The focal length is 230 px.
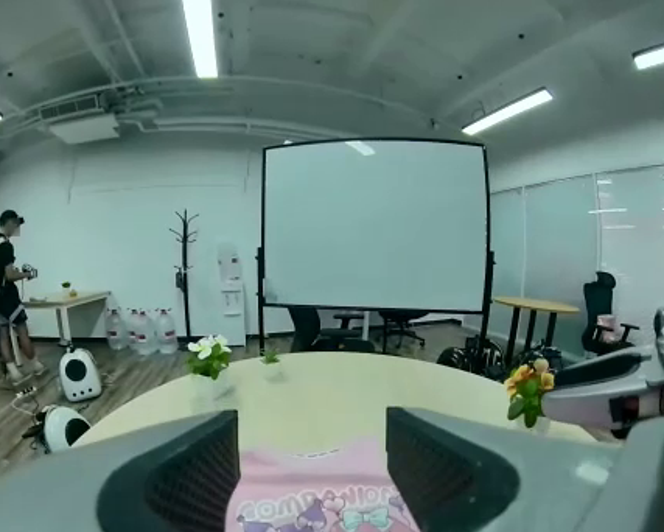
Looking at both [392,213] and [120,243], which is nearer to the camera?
[392,213]

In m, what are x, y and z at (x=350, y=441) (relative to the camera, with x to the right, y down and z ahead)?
(0.038, 0.301, 0.342)

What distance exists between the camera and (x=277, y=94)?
9.647ft

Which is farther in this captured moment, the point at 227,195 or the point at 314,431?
the point at 227,195

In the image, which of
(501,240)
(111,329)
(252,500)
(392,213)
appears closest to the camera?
(252,500)

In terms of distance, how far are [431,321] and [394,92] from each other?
382.6cm

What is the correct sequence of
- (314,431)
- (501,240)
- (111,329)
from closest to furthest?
(314,431)
(111,329)
(501,240)

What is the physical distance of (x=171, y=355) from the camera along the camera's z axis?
223.7cm

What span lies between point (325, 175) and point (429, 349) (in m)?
2.660

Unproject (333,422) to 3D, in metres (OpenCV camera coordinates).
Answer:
(0.007, 0.303, 0.398)

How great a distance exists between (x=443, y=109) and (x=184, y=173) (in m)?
3.905

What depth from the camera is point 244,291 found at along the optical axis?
2.882 meters

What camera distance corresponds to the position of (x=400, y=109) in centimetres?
326.3

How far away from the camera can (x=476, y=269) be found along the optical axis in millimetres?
1119

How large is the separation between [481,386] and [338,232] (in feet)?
2.959

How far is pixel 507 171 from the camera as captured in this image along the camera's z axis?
3264 mm

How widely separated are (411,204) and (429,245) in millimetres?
220

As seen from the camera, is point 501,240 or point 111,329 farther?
point 501,240

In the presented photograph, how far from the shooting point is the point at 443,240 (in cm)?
113.6

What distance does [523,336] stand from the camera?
110.28 inches

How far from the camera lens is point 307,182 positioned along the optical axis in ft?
3.956

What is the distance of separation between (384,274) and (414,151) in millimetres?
648

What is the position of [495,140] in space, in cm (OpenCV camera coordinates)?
(275.0, -216.3, 341.8)
